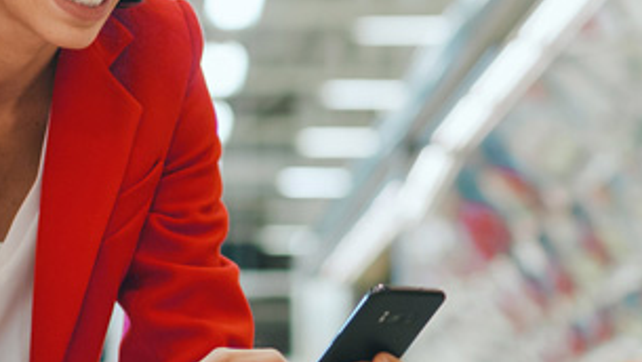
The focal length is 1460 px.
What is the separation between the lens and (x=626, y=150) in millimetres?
4710

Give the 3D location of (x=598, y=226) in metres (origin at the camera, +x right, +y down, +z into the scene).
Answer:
(0.98, 0.16, 5.13)

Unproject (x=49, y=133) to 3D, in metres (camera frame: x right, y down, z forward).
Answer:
(-0.29, -0.05, 1.58)

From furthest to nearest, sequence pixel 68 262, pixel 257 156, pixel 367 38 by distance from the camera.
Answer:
1. pixel 257 156
2. pixel 367 38
3. pixel 68 262

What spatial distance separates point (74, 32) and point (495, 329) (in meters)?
4.90

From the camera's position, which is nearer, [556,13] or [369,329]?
[369,329]

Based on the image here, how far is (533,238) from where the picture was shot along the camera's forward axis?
5600 millimetres

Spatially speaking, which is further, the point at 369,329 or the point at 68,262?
the point at 68,262

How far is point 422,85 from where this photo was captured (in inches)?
212

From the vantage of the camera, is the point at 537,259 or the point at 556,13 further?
the point at 537,259

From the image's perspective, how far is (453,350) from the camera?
22.4 ft

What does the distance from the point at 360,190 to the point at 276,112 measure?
8.88m

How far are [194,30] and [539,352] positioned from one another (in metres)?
4.24

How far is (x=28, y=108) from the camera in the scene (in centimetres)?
166

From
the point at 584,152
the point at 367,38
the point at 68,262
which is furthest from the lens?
the point at 367,38

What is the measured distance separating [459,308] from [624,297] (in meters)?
1.57

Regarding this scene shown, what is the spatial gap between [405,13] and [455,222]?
5.03 m

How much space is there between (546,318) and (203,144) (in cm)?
412

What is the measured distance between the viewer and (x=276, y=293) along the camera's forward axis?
913 inches

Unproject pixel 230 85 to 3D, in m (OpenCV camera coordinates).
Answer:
(-0.81, -0.86, 13.10)

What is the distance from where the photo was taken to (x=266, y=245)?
2380 centimetres

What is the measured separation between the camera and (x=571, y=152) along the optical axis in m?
4.98

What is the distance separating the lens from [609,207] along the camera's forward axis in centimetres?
501
